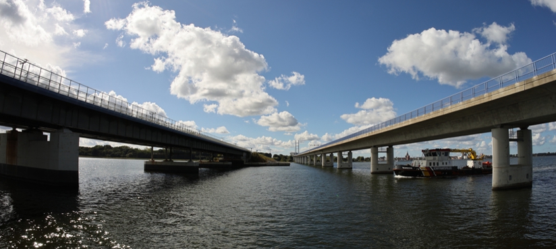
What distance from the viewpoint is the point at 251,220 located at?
19.8 meters

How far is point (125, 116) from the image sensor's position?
41373 millimetres

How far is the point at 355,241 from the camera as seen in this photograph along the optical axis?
14.7 metres

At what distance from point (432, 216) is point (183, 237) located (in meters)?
17.1

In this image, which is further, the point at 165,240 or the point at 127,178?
the point at 127,178

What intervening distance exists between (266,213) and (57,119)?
1036 inches

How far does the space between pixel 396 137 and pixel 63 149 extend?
5603 cm

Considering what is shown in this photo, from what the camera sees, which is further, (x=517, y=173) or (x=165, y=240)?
(x=517, y=173)

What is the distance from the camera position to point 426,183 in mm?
45482

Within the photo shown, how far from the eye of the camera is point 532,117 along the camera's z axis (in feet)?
89.1

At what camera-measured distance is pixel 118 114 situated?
130 feet

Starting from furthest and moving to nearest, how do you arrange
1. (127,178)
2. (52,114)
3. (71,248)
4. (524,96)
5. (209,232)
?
(127,178) → (52,114) → (524,96) → (209,232) → (71,248)

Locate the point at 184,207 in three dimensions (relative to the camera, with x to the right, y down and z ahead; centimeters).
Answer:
(-796, 707, 2471)

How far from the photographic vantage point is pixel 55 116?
104 ft

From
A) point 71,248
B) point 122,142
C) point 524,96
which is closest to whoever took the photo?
point 71,248

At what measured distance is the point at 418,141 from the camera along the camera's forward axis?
56633 millimetres

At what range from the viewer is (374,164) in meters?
73.7

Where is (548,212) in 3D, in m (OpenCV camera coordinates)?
(20.58, 6.65, 21.13)

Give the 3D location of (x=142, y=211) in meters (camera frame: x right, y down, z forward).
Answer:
(-10.63, 6.80, 22.74)

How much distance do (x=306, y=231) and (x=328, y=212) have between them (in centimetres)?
595

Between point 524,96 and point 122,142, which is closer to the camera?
point 524,96

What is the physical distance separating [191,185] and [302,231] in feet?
107

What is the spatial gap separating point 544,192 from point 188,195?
1569 inches
